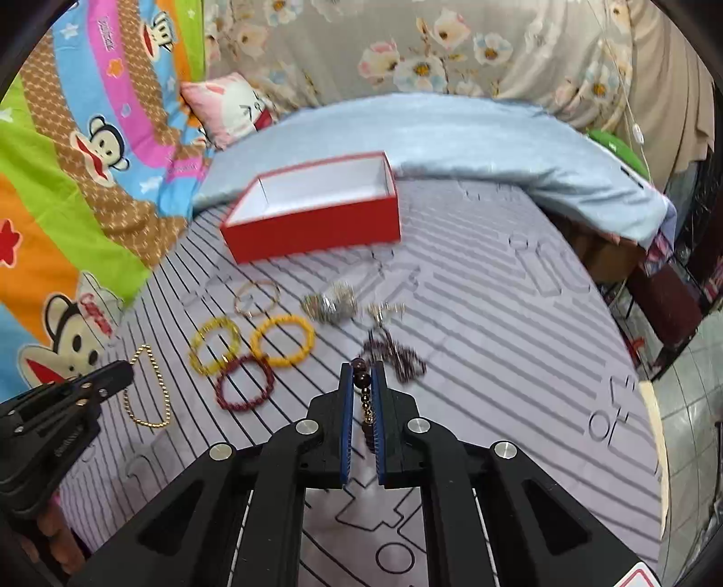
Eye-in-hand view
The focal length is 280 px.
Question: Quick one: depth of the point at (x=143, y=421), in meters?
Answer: 0.211 m

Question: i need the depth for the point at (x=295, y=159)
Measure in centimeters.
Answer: 55.0 cm

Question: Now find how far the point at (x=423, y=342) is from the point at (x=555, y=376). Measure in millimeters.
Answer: 124 mm

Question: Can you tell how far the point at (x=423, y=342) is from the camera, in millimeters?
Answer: 241 mm

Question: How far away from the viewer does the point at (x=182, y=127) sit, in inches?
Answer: 25.6 in

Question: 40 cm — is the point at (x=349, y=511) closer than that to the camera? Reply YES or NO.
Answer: YES

